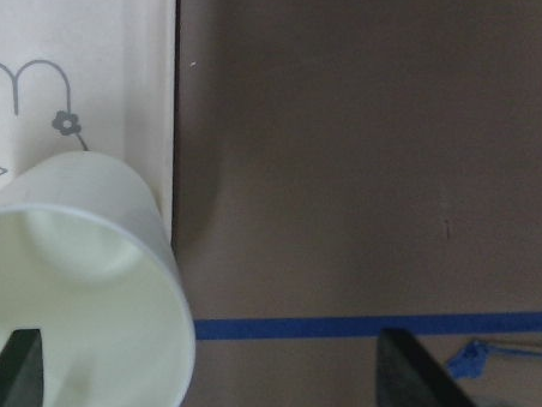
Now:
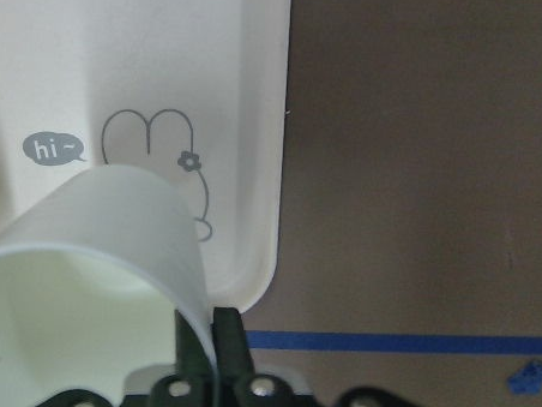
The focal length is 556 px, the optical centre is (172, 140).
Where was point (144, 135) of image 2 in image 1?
[10, 92]
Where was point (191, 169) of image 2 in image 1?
[69, 133]
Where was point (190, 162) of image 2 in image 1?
[67, 124]
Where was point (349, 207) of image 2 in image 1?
[262, 172]
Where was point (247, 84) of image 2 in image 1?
[133, 25]
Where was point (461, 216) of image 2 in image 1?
[390, 179]
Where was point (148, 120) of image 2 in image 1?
[14, 74]
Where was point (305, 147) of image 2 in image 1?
[206, 101]
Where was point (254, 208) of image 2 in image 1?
[150, 177]
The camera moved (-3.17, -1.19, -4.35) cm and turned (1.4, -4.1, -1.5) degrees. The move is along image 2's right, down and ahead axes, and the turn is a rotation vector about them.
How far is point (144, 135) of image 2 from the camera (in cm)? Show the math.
Same point in image 1: (10, 92)
Lens distortion: small
Without the rotation = (10, 92) rotated by (-1.4, 4.1, 1.5) degrees = (54, 103)
Disparity in x = 54 - 144 = -90 px
Pixels from centre = 54 - 172 = -118 px
Depth = (focal length * move right - pixels from centre * move ahead) / disparity = (556 * (-3.17) - (-118) * (-4.35)) / (-90) = (-1762.52 - 513.3) / (-90) = -2275.82 / (-90) = 25.3 cm
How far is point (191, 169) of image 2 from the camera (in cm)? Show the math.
Same point in image 1: (69, 133)
Lens distortion: small
Without the rotation = (69, 133) rotated by (-1.4, 4.1, 1.5) degrees = (110, 144)
Disparity in x = 110 - 191 = -81 px
Pixels from centre = 110 - 172 = -62 px
Depth = (focal length * move right - pixels from centre * move ahead) / disparity = (556 * (-3.17) - (-62) * (-4.35)) / (-81) = (-1762.52 - 269.7) / (-81) = -2032.22 / (-81) = 25.1 cm
